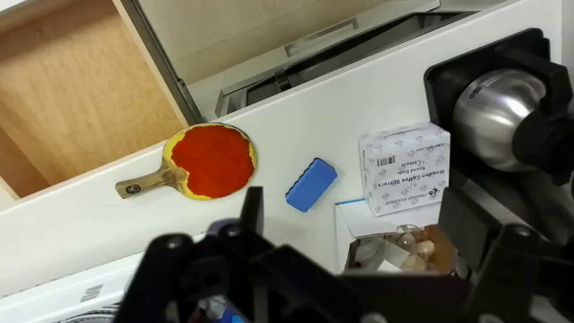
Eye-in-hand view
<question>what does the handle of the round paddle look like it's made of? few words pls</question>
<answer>Wood</answer>
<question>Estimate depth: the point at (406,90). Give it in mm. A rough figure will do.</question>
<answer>616 mm.</answer>
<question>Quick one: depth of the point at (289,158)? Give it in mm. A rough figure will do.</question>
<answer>648 mm.</answer>
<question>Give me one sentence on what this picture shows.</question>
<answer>A robot gripper is above a white counter with a red and yellow topped round paddle, a blue block, a box of coffee stirrers, an open box of small items and a shiny metal vessel with black parts, beside an open wooden drawer.</answer>
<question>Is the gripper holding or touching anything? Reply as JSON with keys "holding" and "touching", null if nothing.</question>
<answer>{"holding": null, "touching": null}</answer>
